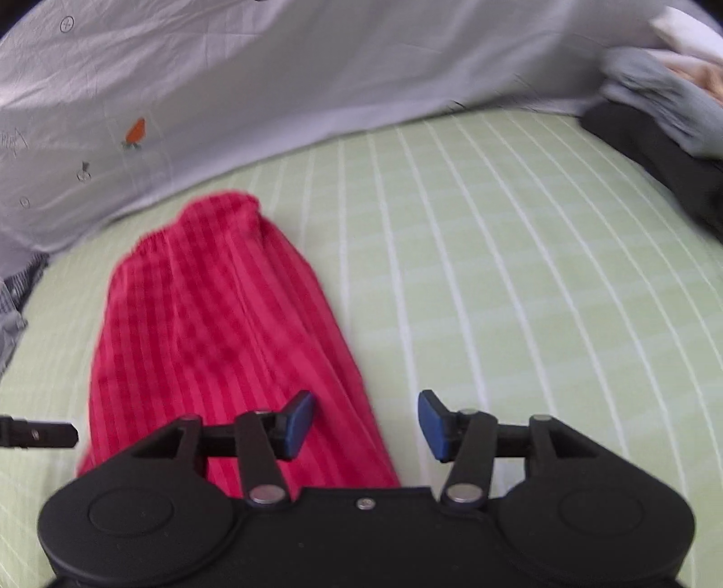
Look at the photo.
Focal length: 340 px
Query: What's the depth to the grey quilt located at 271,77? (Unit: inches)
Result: 13.5
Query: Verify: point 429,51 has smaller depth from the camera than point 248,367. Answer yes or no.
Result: no
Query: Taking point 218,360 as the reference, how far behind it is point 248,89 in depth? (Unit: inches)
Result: 5.3
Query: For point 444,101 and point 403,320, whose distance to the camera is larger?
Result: point 444,101
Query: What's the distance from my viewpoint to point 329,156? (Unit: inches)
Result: 14.9
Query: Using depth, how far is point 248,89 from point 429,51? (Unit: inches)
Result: 9.4
